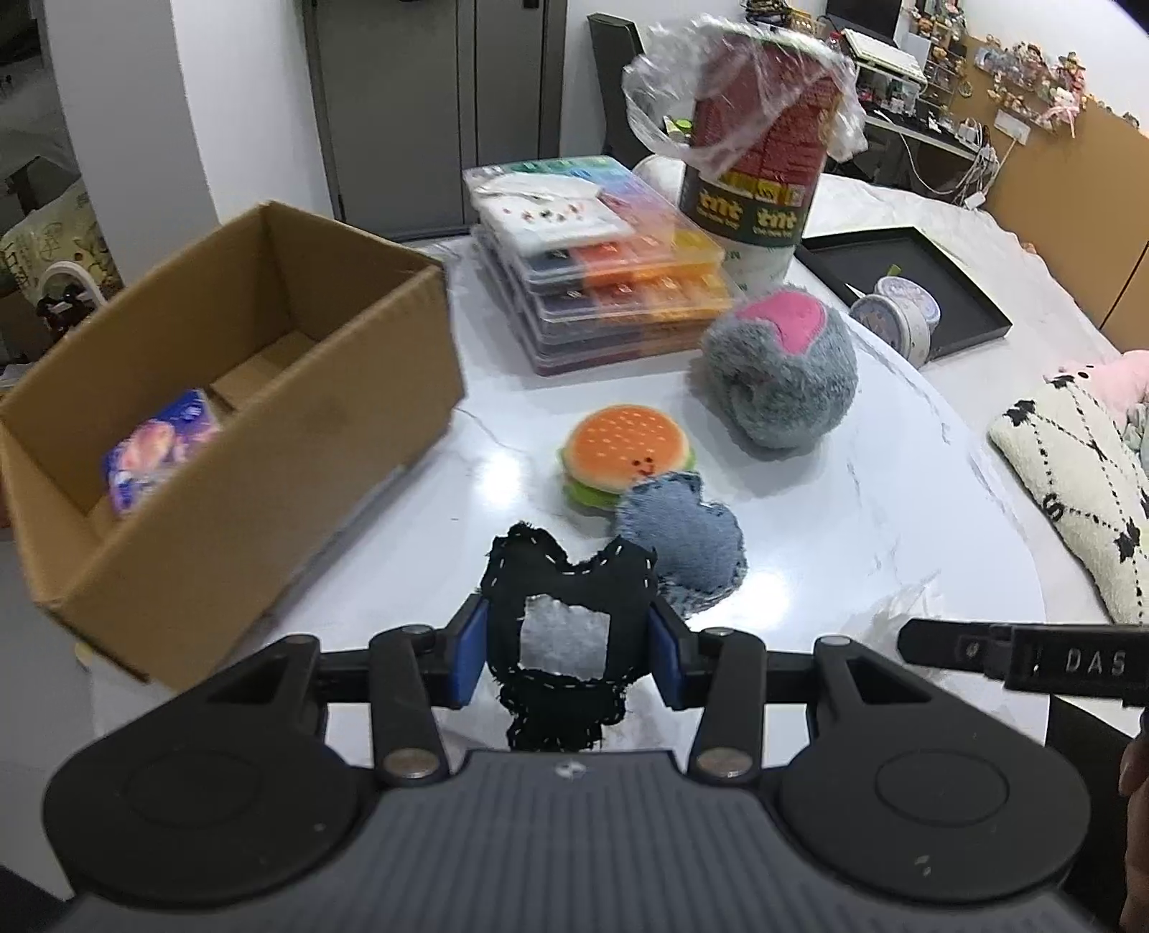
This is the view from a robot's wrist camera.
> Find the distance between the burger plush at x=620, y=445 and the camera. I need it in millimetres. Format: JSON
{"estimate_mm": 238}
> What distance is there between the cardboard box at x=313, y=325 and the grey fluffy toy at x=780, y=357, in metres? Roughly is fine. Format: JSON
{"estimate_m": 0.27}
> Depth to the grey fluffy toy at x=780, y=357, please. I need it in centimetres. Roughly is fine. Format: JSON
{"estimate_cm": 23}
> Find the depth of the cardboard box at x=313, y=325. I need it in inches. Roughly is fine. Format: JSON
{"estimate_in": 12}
